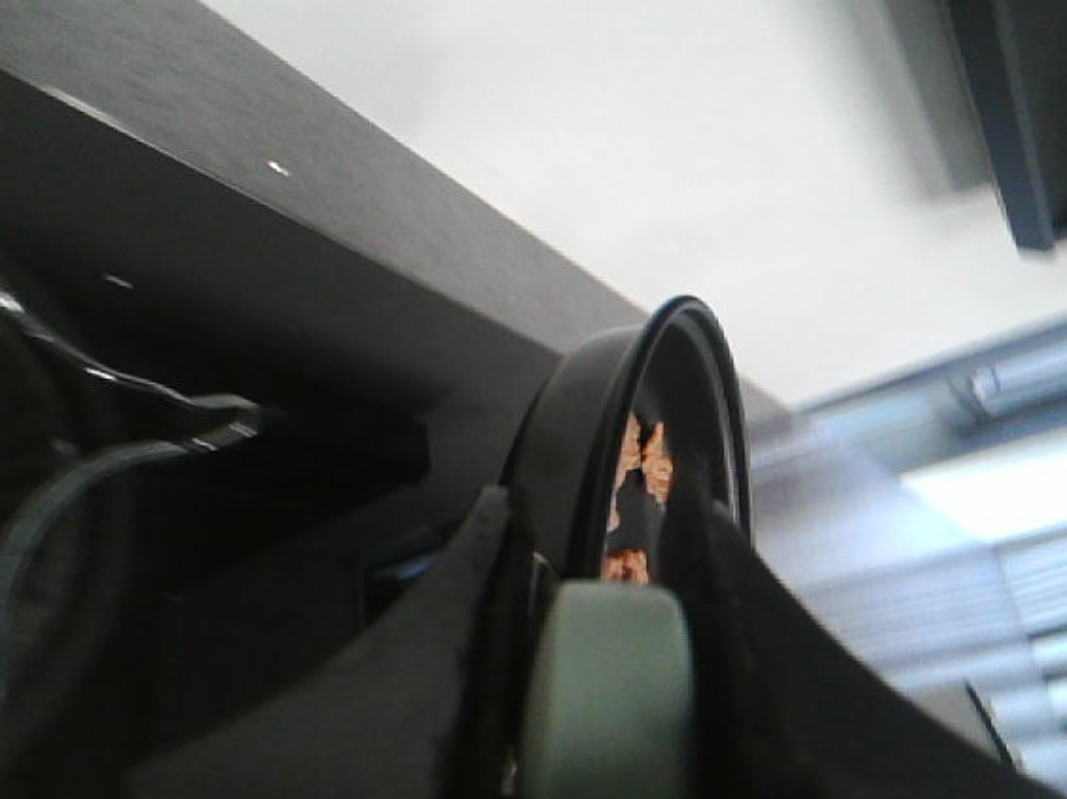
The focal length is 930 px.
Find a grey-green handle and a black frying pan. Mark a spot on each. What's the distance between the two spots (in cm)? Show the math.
Grey-green handle: pixel (605, 714), depth ≈ 8.5 cm
Black frying pan: pixel (569, 411), depth ≈ 15.8 cm
Gap in the image plane ≈ 2.4 cm
Depth gap = 15.8 - 8.5 = 7.3 cm
Straight-line distance = sqrt(gap in the image plane^2 + depth gap^2) = sqrt(2.4^2 + 7.3^2) = 7.7 cm
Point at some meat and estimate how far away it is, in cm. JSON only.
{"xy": [656, 459], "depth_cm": 23.0}
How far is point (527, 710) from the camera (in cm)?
8.7
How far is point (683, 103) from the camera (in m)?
0.58
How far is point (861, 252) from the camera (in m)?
0.80
